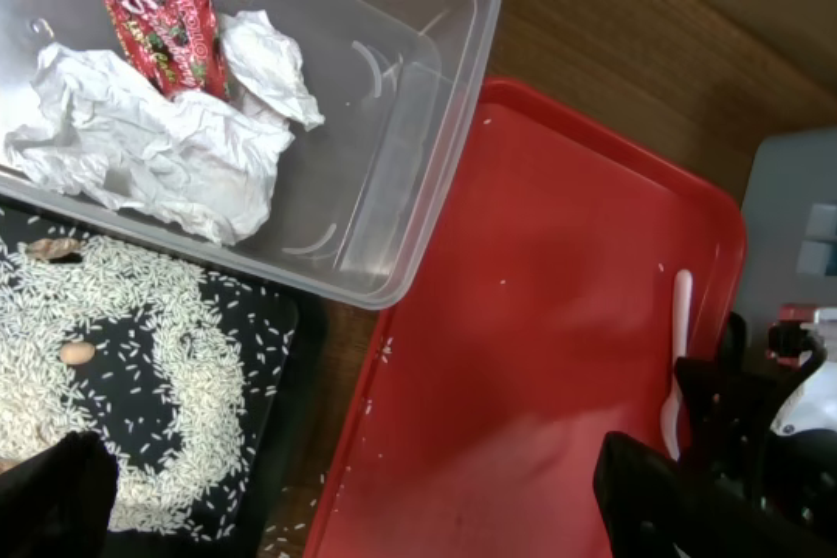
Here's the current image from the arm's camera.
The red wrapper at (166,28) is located 26.4 cm from the end effector's fingertips.
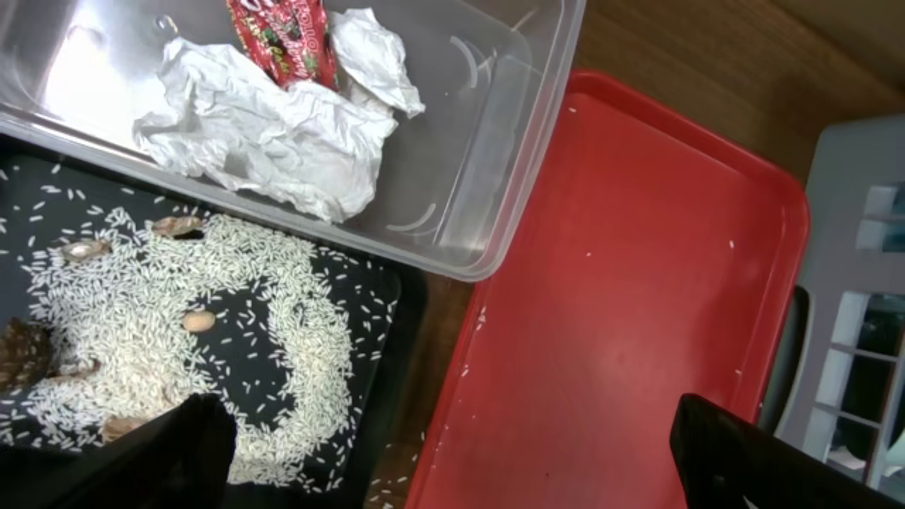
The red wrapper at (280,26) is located 26.4 cm from the end effector's fingertips.
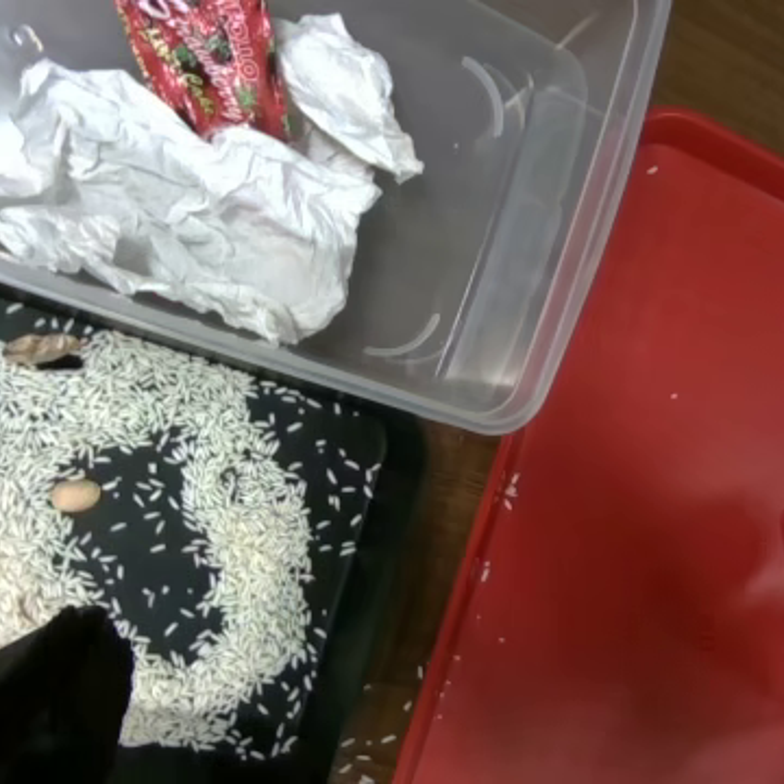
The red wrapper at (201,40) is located 26.4 cm from the end effector's fingertips.
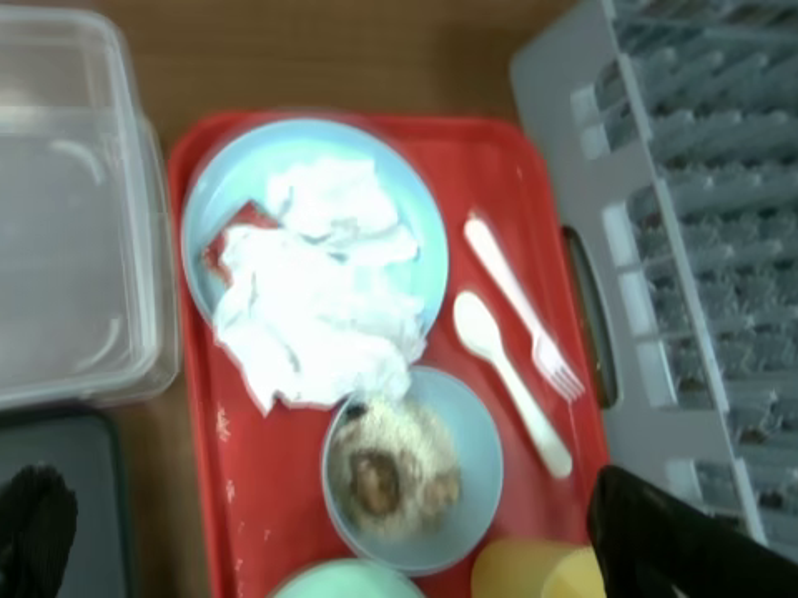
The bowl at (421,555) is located 27.1 cm from the end effector's fingertips.
